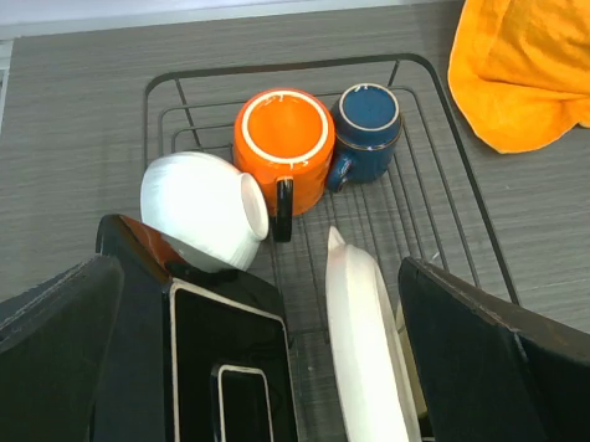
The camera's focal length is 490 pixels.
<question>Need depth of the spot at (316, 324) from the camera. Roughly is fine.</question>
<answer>Roughly 44 cm.</answer>
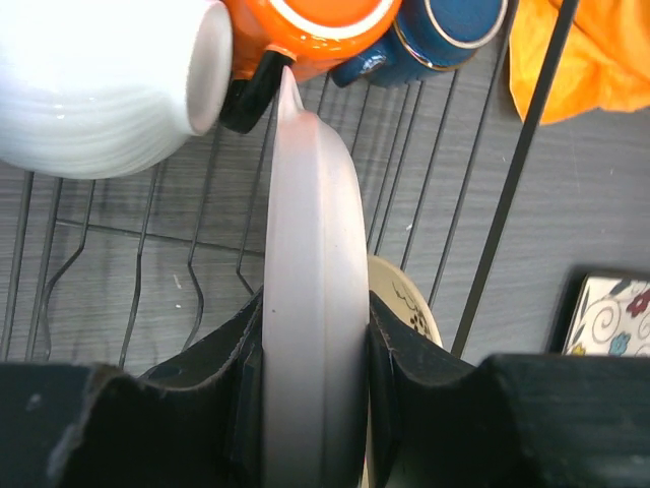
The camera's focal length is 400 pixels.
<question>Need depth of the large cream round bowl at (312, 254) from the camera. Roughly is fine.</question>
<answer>Roughly 11 cm.</answer>
